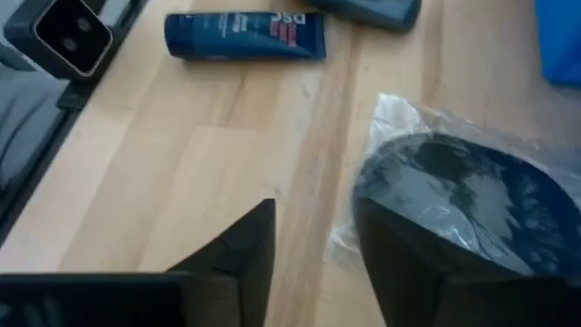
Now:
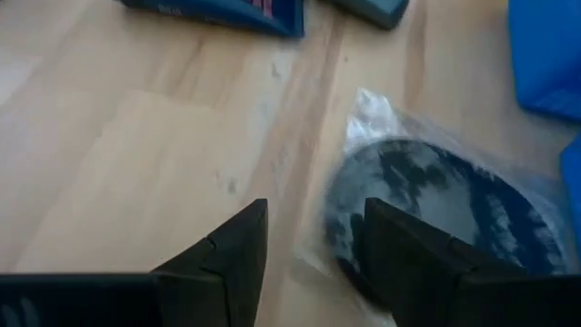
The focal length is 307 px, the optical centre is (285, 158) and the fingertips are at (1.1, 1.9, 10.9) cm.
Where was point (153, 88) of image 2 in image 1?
[211, 122]
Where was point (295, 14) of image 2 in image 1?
[316, 39]
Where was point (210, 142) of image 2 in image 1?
[258, 158]
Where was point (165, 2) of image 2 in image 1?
[212, 53]
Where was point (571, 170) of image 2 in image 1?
out of view
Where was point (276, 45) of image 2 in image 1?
[303, 68]
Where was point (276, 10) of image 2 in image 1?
[299, 39]
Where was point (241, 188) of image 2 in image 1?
[284, 191]
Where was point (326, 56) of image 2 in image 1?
[347, 69]
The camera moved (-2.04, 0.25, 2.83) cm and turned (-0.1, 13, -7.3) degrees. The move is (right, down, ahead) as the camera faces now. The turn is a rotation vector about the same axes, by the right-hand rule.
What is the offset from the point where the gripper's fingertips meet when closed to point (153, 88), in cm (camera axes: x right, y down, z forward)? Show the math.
Match in image 1: (211, 122)
Lens distortion: small
Without the rotation = (211, 122) rotated by (0.1, -13, 7.3) degrees = (138, 104)
Parallax in y = 104 − 88 = 16 px
Pixels from centre = 104 − 158 = -54 px
Depth = (focal length × move down − pixels from centre × move ahead) / parallax = (307 × 0.25 − (-54) × 2.83) / 16 = (76.75 − (-152.82)) / 16 = 229.57 / 16 = 14.3 cm
Right of the camera = (x − centre x) × depth / focal length = (153 − 285) × 14.3 / 307 = -6.1 cm
Down from the camera = (y − centre y) × depth / focal length = (88 − 158) × 14.3 / 307 = -3.3 cm
From the fingertips = (right, down, depth) − fingertips = (-6.1, -3.3, 14.3) − (1.1, 1.9, 10.9) = (-7.2, -5.2, 3.4) cm
Would closing now pinch that exact spot? no
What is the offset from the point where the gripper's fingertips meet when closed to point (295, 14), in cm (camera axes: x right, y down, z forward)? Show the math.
Match in image 1: (316, 39)
Lens distortion: small
Without the rotation = (316, 39) rotated by (0.1, -13, 7.3) degrees = (261, 39)
Parallax in x = 261 − 295 = -34 px
Pixels from centre = 261 − 285 = -24 px
Depth = (focal length × move right − pixels from centre × move ahead) / parallax = (307 × (-2.04) − (-24) × 2.83) / (-34) = (-626.28 − (-67.92)) / (-34) = -558.36 / (-34) = 16.4 cm
Right of the camera = (x − centre x) × depth / focal length = (295 − 285) × 16.4 / 307 = 0.5 cm
Down from the camera = (y − centre y) × depth / focal length = (14 − 158) × 16.4 / 307 = -7.7 cm
From the fingertips = (right, down, depth) − fingertips = (0.5, -7.7, 16.4) − (1.1, 1.9, 10.9) = (-0.6, -9.6, 5.5) cm
Would closing now pinch that exact spot? no
